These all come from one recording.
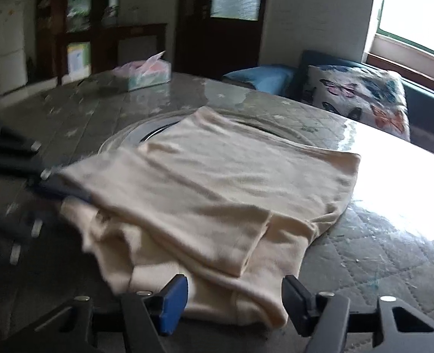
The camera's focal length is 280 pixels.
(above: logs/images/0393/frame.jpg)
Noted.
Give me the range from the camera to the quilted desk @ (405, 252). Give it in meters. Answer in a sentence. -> From the lens, the quilted desk @ (405, 252) is about 0.242 meters away.
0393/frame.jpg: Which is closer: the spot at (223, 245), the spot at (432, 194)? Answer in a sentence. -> The nearer to the camera, of the spot at (223, 245) and the spot at (432, 194), is the spot at (223, 245).
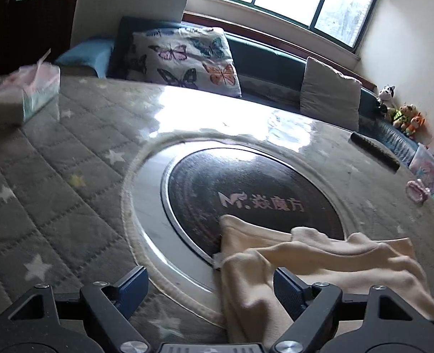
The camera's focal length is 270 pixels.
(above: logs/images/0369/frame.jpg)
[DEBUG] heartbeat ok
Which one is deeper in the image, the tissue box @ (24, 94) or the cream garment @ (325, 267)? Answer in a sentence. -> Out of the cream garment @ (325, 267) and the tissue box @ (24, 94), the one further from the camera is the tissue box.
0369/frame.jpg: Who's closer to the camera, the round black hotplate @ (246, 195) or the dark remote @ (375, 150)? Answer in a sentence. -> Between the round black hotplate @ (246, 195) and the dark remote @ (375, 150), the one closer to the camera is the round black hotplate.
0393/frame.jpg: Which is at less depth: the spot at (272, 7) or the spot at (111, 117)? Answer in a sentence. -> Of the spot at (272, 7) and the spot at (111, 117), the one in front from the camera's view is the spot at (111, 117).
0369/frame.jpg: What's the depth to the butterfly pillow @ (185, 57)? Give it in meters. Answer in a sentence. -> In camera coordinates, the butterfly pillow @ (185, 57) has a depth of 1.407 meters.
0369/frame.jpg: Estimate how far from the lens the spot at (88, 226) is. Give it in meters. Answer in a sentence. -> From the lens, the spot at (88, 226) is about 0.208 meters away.
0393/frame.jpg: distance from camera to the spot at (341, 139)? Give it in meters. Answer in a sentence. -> Measured from the camera, the spot at (341, 139) is 0.481 meters away.
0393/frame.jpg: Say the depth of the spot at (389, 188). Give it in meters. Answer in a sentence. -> The estimated depth of the spot at (389, 188) from the camera is 0.353 meters.
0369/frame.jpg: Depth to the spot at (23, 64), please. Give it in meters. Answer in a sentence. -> From where the picture was taken, the spot at (23, 64) is about 1.573 meters away.
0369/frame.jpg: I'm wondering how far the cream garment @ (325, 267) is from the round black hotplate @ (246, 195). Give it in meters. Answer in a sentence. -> Going straight from the round black hotplate @ (246, 195) to the cream garment @ (325, 267) covers 0.124 meters.
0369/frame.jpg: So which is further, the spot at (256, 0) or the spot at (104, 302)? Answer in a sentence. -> From the camera's viewpoint, the farther of the spot at (256, 0) and the spot at (104, 302) is the spot at (256, 0).
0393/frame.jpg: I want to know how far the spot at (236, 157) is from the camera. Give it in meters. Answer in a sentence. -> The image puts the spot at (236, 157) at a depth of 0.379 meters.
